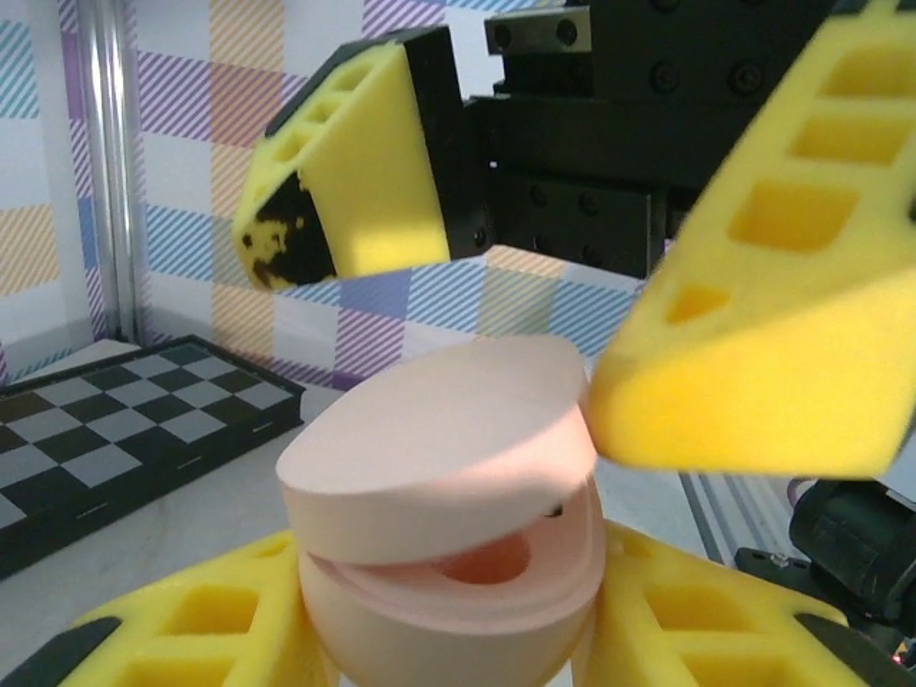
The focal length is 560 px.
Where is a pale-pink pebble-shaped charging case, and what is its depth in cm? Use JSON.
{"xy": [447, 573], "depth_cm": 6.1}
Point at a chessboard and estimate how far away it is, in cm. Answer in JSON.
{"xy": [100, 437], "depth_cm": 45.1}
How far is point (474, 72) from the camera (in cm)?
59.9
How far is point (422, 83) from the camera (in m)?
0.134
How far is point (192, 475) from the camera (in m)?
0.476
